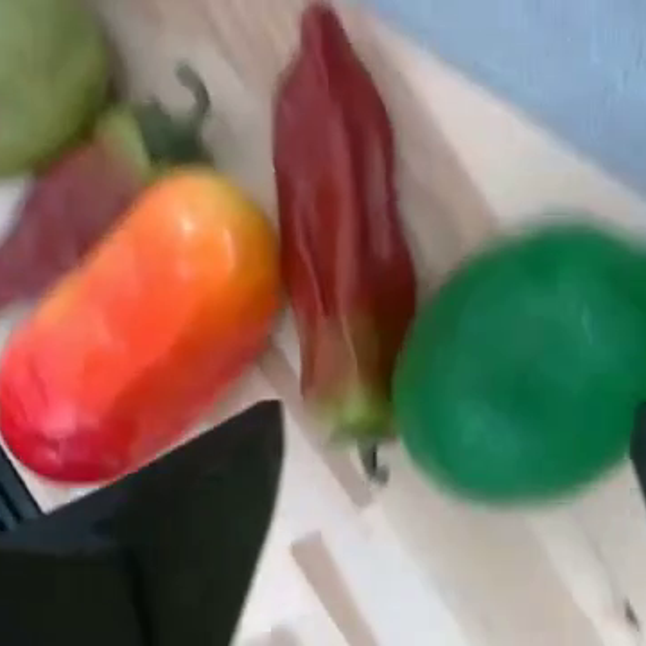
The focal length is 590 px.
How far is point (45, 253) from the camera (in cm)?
20.4
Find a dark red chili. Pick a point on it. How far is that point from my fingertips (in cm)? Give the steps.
Where the fingertips would meet: pixel (458, 425), depth ≈ 10.9 cm
Dark red chili: pixel (338, 252), depth ≈ 17.0 cm
Forward = object depth - fingertip depth = 17.0 - 10.9 = 6.1 cm
Right of the fingertips ≈ -2.9 cm
Down from the fingertips ≈ -4.0 cm
Straight-line distance = √(forward² + right² + down²) = √(6.1² + (-2.9)² + (-4.0)²) = 7.8 cm
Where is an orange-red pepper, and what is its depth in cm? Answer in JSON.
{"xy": [142, 314], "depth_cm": 17.2}
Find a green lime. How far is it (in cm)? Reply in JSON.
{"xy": [539, 359], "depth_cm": 12.6}
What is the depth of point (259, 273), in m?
0.177
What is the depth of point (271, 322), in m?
0.190
